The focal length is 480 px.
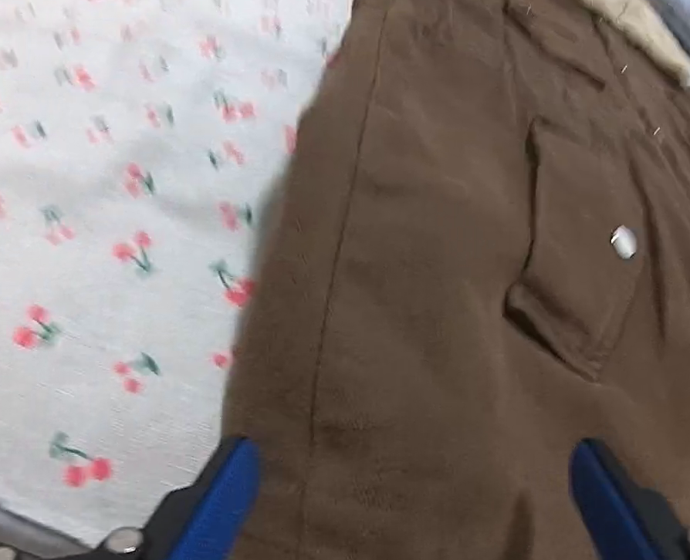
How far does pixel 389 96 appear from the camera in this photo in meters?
0.169

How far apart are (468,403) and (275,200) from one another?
90 mm

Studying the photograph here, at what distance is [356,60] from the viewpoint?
175 mm

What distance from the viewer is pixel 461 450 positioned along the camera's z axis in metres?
0.105

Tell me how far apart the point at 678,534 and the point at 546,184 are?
5.63 inches

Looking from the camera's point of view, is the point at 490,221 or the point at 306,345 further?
the point at 490,221

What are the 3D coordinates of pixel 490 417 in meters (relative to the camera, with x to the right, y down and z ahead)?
(0.036, 0.034, 0.112)

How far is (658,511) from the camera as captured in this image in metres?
0.065

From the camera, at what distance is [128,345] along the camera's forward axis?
0.115 m

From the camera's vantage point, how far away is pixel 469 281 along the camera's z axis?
0.133 meters

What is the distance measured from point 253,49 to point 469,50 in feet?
0.359

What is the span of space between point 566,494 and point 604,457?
3.6 cm

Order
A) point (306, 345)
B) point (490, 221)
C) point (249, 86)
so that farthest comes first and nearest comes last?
point (249, 86)
point (490, 221)
point (306, 345)

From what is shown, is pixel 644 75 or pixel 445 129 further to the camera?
pixel 644 75

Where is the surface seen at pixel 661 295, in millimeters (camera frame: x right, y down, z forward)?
(134, 4, 172)

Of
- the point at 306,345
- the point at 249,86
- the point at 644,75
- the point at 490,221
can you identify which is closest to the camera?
the point at 306,345

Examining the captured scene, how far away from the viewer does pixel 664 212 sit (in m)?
0.206

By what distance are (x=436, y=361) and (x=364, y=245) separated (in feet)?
0.119

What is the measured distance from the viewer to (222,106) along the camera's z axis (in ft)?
0.565

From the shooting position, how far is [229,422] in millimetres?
106

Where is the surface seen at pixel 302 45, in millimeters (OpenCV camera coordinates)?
(-24, -114, 213)

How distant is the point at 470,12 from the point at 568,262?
7.68 inches

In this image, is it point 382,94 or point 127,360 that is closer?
point 127,360
